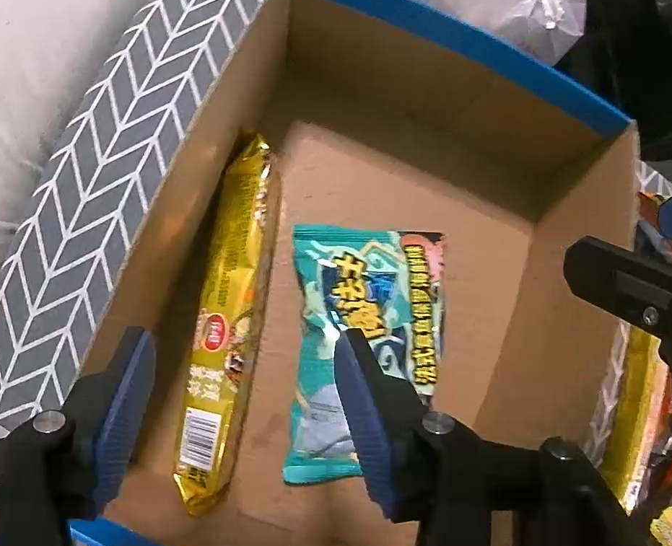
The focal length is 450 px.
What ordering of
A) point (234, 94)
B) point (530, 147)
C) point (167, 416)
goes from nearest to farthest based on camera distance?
point (234, 94), point (167, 416), point (530, 147)

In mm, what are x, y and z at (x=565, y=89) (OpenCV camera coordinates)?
(138, -98, 216)

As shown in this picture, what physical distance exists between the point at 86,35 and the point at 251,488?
2.244 ft

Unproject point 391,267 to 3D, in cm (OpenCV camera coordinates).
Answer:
(3.4, -0.3, 26.7)

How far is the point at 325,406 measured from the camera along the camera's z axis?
0.843ft

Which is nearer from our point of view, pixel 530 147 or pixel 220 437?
pixel 220 437

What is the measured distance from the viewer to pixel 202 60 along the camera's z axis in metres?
0.291

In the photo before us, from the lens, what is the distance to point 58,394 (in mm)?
241

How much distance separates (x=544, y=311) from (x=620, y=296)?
169 mm

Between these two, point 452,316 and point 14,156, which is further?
point 14,156

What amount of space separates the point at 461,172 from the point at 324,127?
105 millimetres

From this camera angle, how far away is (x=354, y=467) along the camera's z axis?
26.3cm

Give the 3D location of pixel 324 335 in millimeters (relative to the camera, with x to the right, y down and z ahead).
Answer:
(-6, 37, 260)

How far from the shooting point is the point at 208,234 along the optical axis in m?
0.256

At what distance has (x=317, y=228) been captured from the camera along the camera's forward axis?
269 mm

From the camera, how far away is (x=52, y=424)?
70mm

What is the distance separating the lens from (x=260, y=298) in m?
0.260

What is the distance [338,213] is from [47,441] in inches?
9.58

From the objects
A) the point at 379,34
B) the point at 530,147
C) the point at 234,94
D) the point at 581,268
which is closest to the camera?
the point at 581,268

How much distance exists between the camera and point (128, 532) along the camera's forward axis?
0.163 meters

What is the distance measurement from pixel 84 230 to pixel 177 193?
4.72 inches

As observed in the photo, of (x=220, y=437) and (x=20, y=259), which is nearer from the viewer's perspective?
(x=220, y=437)
